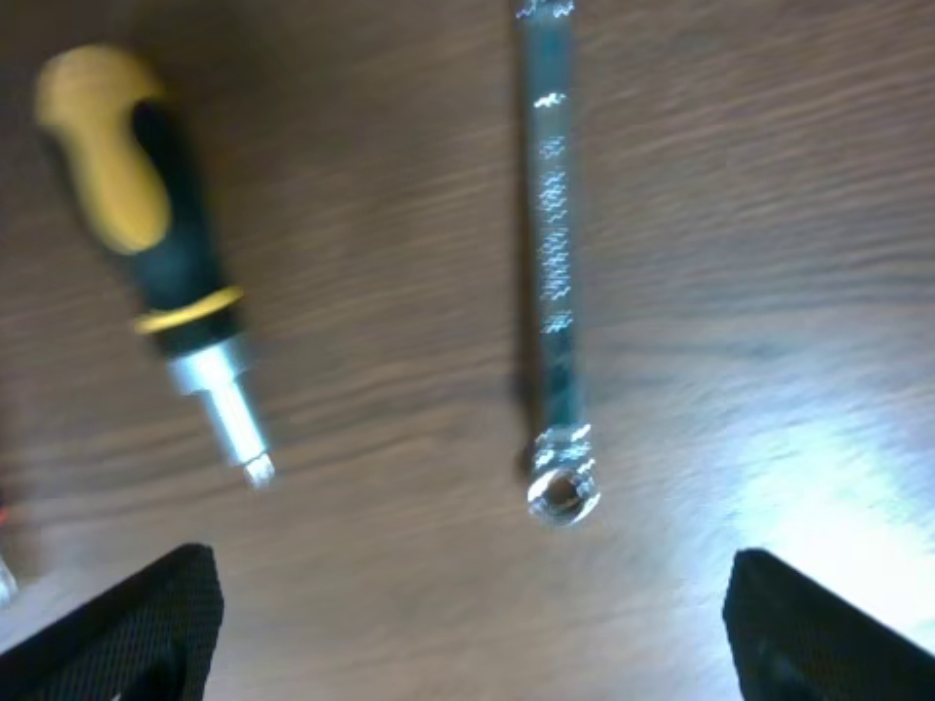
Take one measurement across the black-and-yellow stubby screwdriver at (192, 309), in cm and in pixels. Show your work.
Physical size: about 12.4 cm
Edge pixels: (75, 50), (269, 477)
Apparent size = sqrt((269 - 75)^2 + (477 - 50)^2) = 469 px
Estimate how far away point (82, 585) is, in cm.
21.0
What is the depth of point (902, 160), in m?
0.169
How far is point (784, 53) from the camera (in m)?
0.164
